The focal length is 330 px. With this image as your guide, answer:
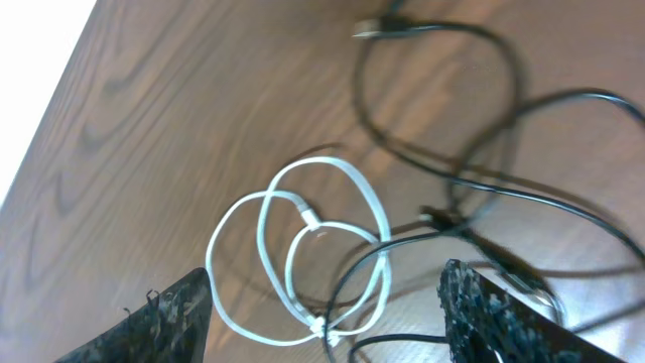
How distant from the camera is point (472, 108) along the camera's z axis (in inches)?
9.29

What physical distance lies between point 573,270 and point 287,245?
0.217m

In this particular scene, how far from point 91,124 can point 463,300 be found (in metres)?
0.430

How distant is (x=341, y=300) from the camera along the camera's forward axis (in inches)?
11.16

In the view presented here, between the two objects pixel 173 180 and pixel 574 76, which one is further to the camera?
pixel 173 180

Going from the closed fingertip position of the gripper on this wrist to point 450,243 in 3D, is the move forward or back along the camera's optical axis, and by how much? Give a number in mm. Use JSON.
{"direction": "forward", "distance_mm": 154}

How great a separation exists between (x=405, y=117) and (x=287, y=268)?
0.167 meters

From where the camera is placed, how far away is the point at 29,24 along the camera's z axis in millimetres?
326

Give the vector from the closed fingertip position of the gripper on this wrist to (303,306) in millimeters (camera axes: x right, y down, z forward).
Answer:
(-14, 80, 203)

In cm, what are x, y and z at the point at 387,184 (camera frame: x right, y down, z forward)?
(5.4, 0.3, 26.2)

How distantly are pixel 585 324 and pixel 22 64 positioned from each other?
0.559 meters

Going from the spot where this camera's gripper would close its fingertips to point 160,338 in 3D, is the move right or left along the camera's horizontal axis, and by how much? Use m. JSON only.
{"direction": "left", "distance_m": 0.036}

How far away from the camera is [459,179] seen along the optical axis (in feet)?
0.797

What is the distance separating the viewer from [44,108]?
1.296 feet

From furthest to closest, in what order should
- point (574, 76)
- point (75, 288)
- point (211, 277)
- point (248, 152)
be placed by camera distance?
point (75, 288) > point (211, 277) > point (248, 152) > point (574, 76)

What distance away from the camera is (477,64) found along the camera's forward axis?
0.763 ft

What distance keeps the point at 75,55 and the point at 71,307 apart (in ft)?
1.023

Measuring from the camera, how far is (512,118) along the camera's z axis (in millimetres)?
227

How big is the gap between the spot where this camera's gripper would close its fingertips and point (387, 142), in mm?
185

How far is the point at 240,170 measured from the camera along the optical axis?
0.310 meters

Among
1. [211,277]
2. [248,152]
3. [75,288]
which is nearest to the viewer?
[248,152]

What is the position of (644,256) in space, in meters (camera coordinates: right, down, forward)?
(0.208, 0.049, 0.208)

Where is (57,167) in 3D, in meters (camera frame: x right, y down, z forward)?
(-0.325, -0.015, 0.402)

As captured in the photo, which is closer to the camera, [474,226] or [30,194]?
[474,226]

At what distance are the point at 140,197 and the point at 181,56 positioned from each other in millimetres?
157

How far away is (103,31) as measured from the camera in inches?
14.08

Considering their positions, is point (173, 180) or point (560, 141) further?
point (173, 180)
